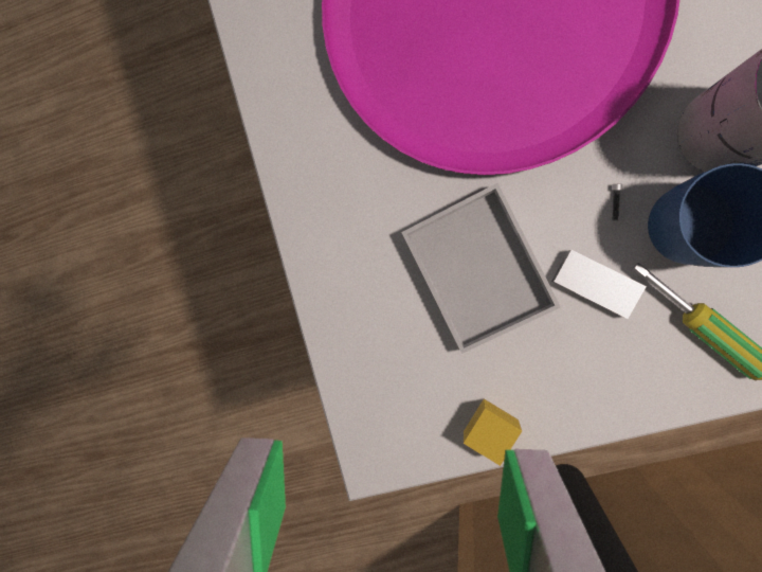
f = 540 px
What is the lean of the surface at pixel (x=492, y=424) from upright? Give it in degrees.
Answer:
90
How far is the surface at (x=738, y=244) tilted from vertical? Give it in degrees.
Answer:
4
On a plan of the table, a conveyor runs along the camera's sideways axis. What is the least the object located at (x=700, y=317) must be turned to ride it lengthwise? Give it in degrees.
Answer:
40
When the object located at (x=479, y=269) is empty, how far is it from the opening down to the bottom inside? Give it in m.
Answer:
0.02
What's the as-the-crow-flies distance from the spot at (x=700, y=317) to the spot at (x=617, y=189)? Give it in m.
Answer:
0.11
